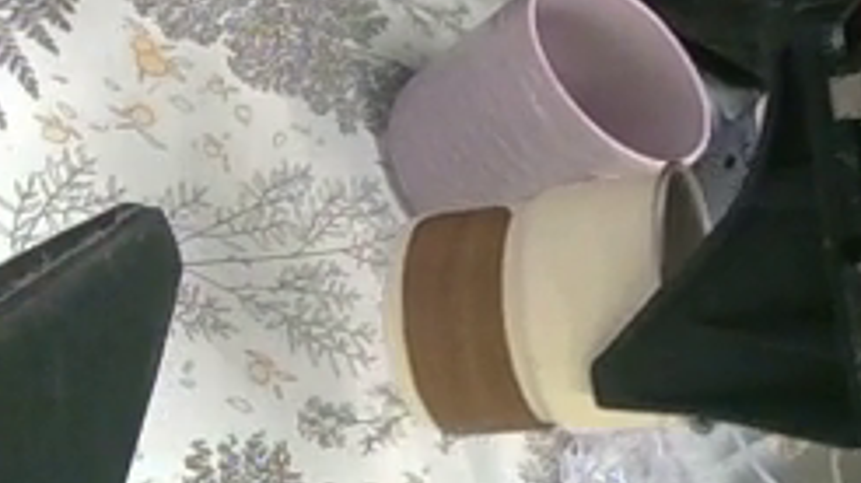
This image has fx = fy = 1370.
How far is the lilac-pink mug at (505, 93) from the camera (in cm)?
54.4
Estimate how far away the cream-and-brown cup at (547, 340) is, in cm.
37.3
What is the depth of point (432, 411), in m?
0.379
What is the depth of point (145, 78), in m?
0.468
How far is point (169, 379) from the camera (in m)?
0.408
